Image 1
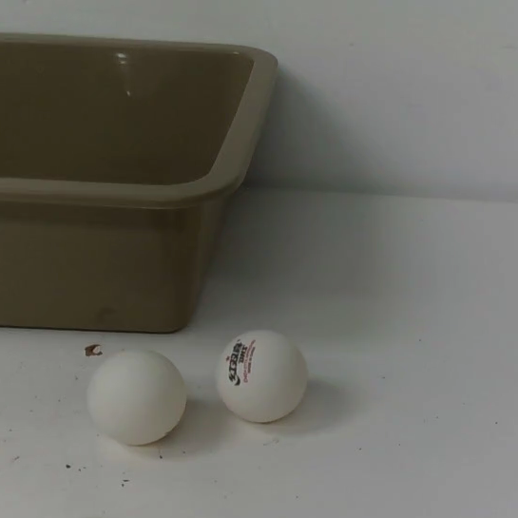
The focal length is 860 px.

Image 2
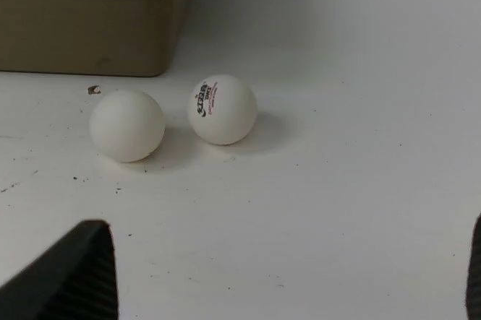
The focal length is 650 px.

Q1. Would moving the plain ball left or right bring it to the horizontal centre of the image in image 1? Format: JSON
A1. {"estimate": "right"}

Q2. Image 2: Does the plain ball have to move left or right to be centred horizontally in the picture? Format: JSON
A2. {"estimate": "right"}

